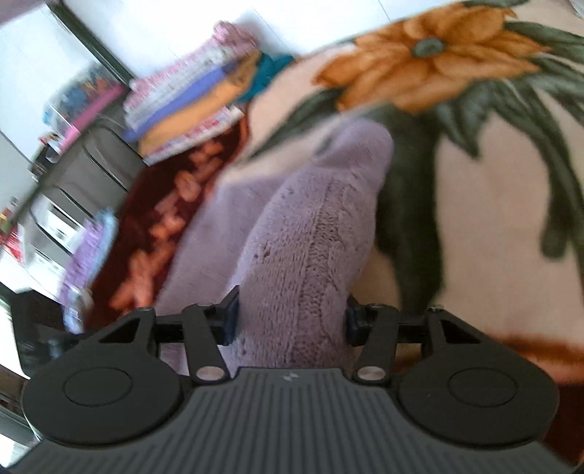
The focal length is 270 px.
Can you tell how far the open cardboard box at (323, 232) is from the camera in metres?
This image doesn't seem to have an open cardboard box in it.

